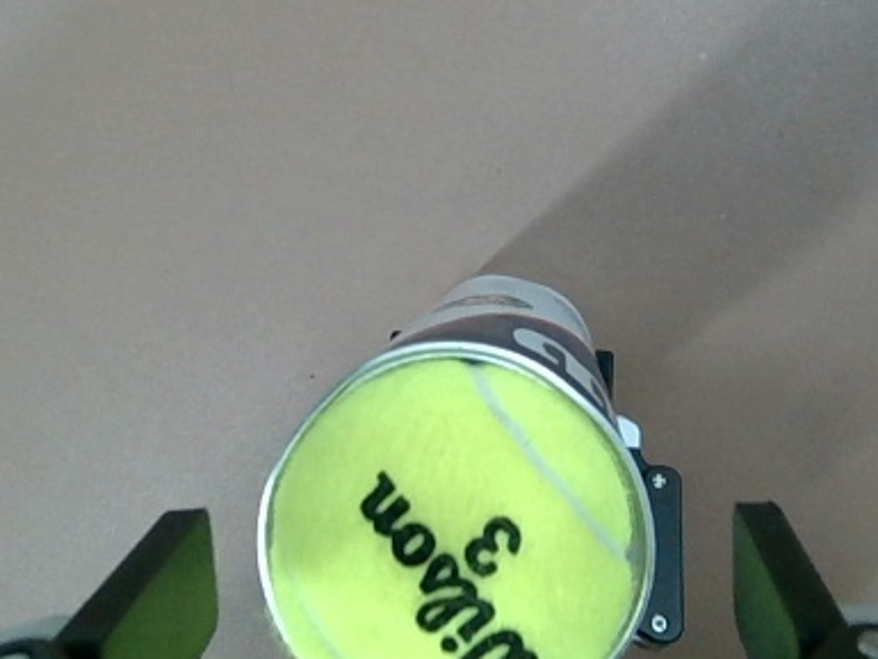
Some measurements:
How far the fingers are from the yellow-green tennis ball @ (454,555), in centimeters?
0.7cm.
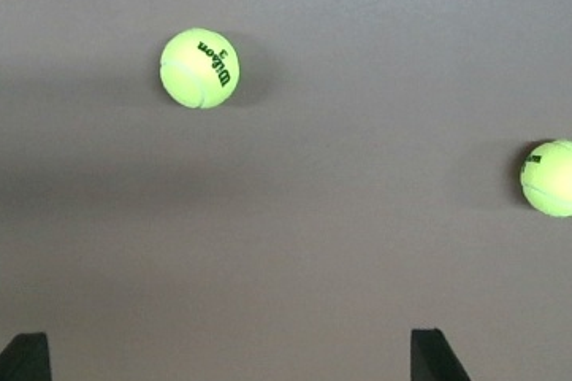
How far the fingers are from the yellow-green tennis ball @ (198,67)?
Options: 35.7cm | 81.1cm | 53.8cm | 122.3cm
35.7cm
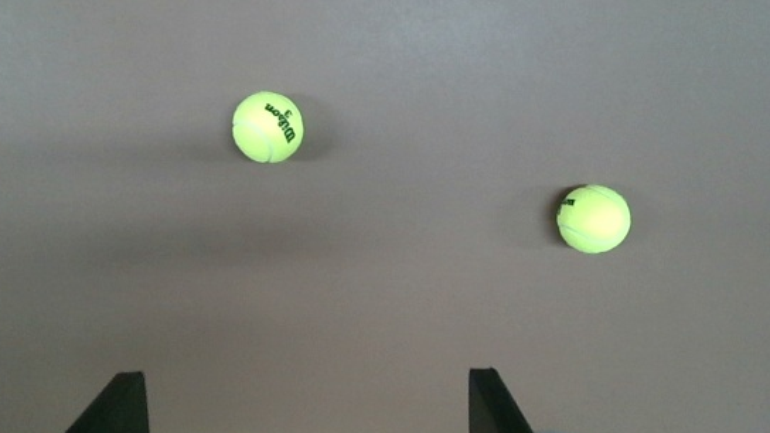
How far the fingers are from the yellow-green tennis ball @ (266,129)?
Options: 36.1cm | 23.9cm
36.1cm
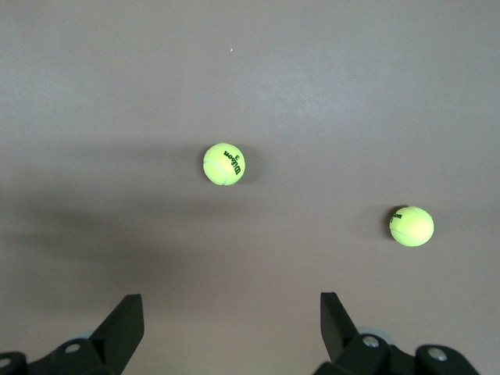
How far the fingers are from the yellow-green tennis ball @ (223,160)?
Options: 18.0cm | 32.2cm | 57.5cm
32.2cm
